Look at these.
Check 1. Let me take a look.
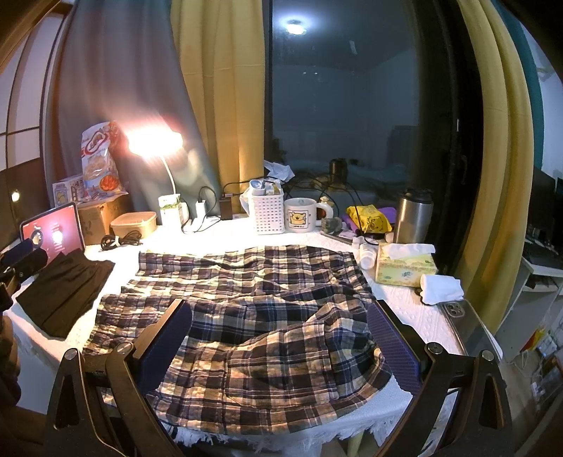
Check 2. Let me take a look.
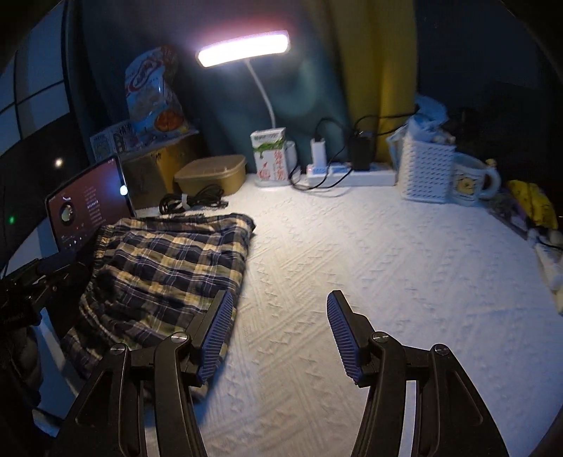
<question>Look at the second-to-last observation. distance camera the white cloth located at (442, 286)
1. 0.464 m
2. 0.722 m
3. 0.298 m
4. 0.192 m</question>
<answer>3</answer>
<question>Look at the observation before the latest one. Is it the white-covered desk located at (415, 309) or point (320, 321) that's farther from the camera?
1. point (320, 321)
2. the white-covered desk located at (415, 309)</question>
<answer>2</answer>
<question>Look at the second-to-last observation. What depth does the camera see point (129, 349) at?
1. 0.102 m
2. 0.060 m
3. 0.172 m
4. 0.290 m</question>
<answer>2</answer>
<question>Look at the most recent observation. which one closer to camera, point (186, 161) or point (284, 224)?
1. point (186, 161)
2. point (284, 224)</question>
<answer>2</answer>
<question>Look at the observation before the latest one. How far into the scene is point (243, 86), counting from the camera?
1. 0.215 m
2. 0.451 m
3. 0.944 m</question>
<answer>2</answer>
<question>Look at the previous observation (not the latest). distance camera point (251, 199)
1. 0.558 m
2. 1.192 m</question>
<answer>1</answer>
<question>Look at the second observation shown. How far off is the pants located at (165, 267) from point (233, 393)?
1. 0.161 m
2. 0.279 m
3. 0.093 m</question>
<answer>1</answer>
